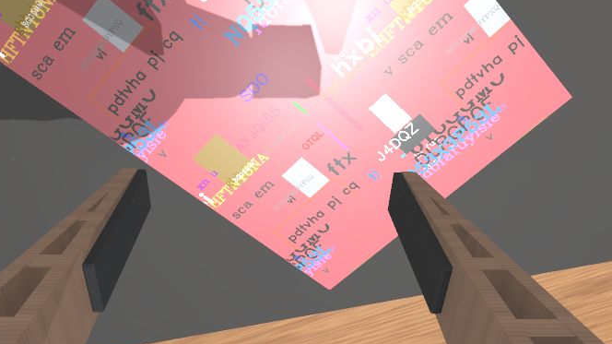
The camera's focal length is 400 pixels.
**Question:** what depth is the book located at (x=253, y=37) at
Options: 0.247 m | 0.152 m
**Answer:** 0.152 m

**Question:** Is the spot at pixel (x=229, y=246) still farther away than 0.05 m along the line the tool tip is pointing?
Options: Yes | No
**Answer:** Yes

**Question:** How far do the fingertips need to slide left or right to match up with the book located at (x=253, y=37), in meters?
**Answer:** 0.007 m to the left

**Question:** How far is the spot at pixel (x=229, y=246) laterally from where the fingertips are?
Options: 0.024 m to the left | 0.024 m to the right
**Answer:** 0.024 m to the left

